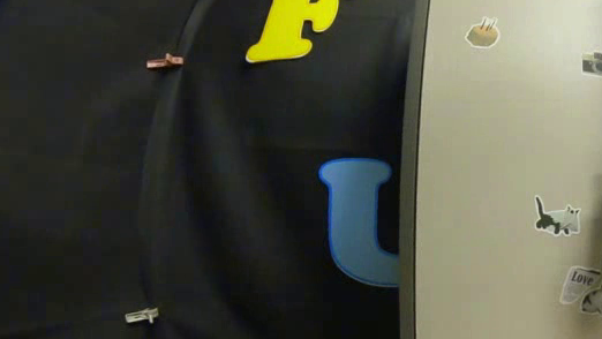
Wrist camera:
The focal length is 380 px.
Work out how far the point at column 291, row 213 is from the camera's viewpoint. about 0.846 m
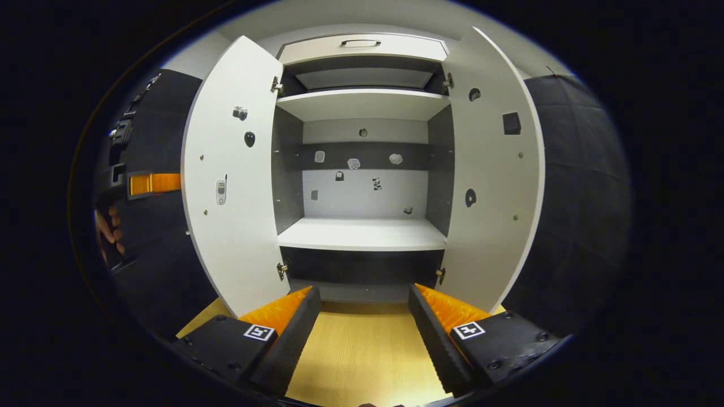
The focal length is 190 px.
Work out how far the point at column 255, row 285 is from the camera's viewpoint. about 0.343 m
